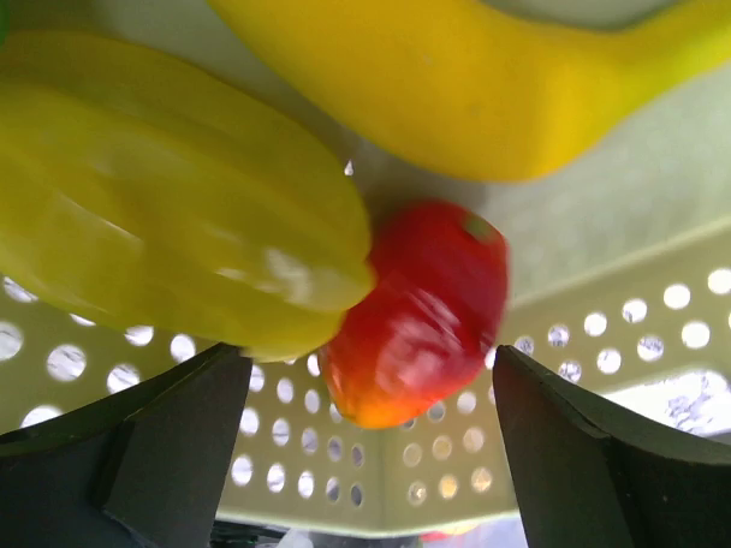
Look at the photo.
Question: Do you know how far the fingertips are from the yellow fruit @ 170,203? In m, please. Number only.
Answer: 0.081

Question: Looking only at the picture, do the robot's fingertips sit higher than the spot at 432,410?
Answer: yes

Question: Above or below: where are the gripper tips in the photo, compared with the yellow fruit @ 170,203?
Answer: below

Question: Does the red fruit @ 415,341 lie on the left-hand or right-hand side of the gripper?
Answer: right

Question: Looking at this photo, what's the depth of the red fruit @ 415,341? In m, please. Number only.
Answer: 0.129

